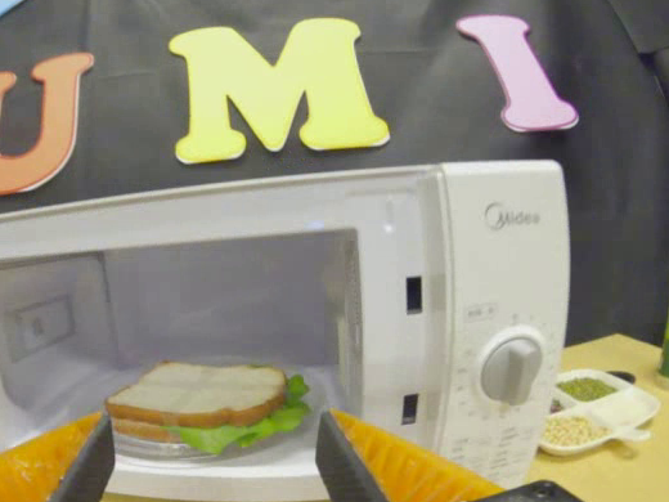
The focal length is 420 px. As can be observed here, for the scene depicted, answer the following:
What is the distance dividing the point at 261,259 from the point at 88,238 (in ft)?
1.422

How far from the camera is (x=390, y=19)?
25.98 inches

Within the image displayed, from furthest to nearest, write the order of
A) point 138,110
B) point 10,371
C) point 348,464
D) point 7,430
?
point 138,110
point 10,371
point 7,430
point 348,464

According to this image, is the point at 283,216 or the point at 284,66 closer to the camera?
the point at 283,216

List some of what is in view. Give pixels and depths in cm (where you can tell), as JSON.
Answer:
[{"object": "white microwave", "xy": [484, 225], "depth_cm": 20.7}, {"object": "sandwich", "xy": [201, 393]}]

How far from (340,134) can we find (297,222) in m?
0.462

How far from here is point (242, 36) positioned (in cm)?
63.1

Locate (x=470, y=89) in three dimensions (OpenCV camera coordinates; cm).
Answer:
(25.9, -31.1, 65.3)

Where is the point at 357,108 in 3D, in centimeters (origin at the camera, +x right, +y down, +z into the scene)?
(4.9, -25.9, 64.3)

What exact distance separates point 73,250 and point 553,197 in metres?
0.282

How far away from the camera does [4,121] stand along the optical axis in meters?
0.521

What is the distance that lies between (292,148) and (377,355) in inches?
19.01

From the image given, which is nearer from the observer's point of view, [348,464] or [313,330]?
[348,464]

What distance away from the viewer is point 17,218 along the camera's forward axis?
20.0 cm

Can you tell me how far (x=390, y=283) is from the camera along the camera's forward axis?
0.222 metres

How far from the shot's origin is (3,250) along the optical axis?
19.9cm

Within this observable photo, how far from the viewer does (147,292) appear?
558 millimetres

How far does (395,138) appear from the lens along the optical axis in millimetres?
643
